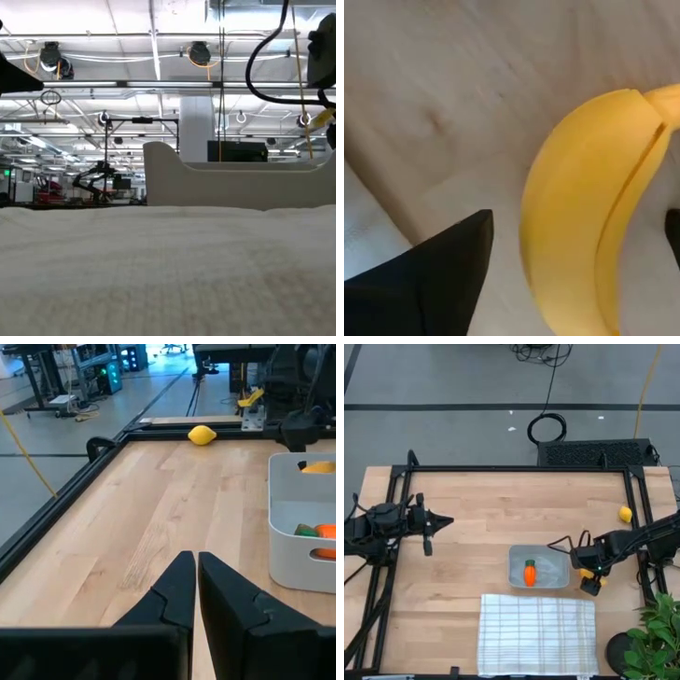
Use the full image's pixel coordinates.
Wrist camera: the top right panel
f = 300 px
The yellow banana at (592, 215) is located 2.6 cm from the end effector's fingertips.
